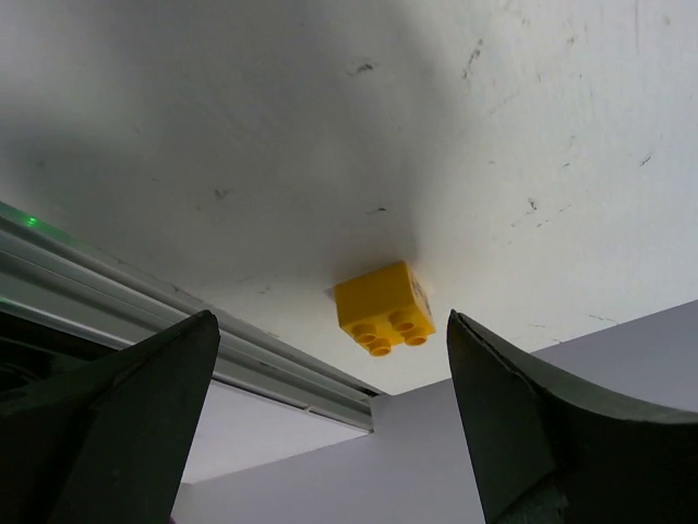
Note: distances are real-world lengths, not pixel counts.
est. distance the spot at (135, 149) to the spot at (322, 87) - 5.1 cm.
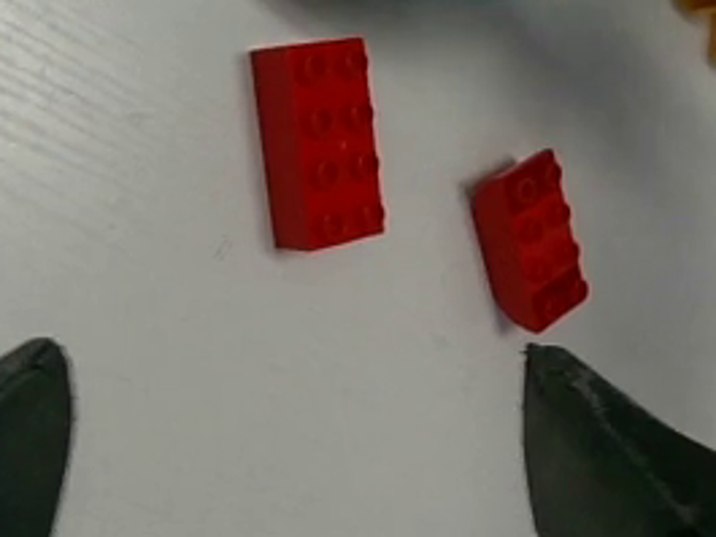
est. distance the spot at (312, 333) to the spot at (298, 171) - 5.9 cm.
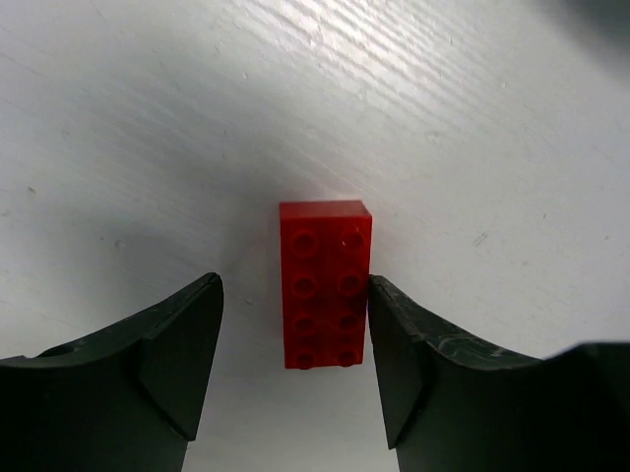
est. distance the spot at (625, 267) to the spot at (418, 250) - 9.8 cm.
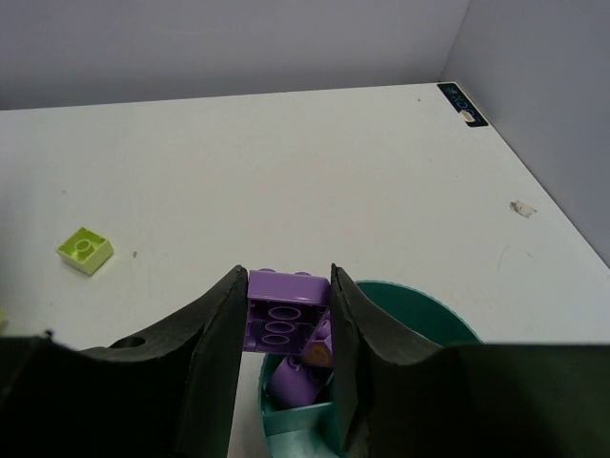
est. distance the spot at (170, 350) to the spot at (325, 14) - 55.9 cm.
